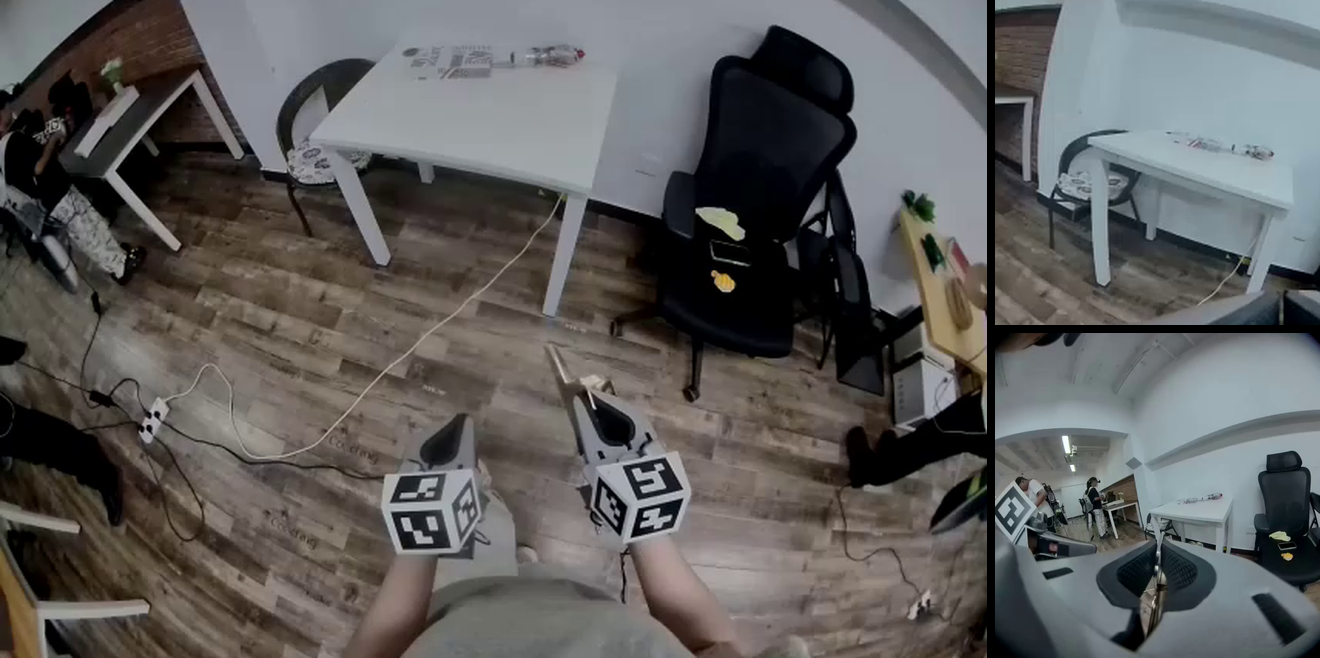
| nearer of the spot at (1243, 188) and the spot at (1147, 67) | spot at (1243, 188) |
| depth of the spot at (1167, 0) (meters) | 1.2 |
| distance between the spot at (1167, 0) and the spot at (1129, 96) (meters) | 0.6 |
